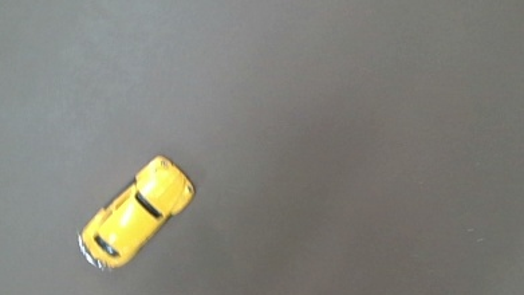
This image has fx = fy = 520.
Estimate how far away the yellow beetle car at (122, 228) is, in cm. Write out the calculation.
Actual size ≈ 11.6 cm
Edges: (89, 262), (181, 170)
Size in the image = √((181 − 89)² + (262 − 170)²) = 130 px
Depth = focal length × actual size ÷ size in the image = 520 × 11.6 ÷ 130 = 46.4 cm
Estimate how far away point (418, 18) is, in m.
0.47
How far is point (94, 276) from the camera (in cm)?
46.8
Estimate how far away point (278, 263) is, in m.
0.49
